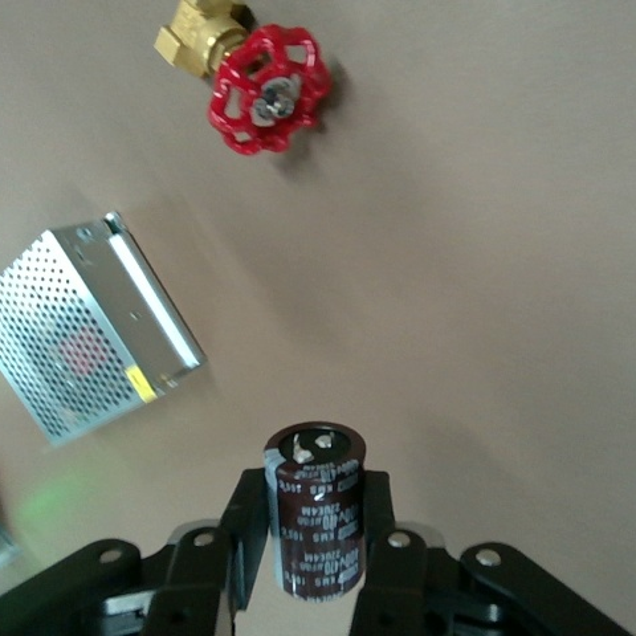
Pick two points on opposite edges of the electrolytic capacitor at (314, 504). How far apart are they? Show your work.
Real size ~ 5.3 cm
Opposite edges: (314, 422), (314, 600)
Apparent size = 600 - 422 = 178 px
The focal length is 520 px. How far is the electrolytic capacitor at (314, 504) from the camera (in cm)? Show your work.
Distance from the camera = focal length * real size / apparent size = 520 * 5.3 / 178 = 15.5 cm
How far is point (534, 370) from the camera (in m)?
0.223
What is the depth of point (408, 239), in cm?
22.4
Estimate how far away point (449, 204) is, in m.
0.212
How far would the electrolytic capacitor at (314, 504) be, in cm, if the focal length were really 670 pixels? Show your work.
Distance from the camera = focal length * real size / apparent size = 670 * 5.3 / 178 = 19.9 cm
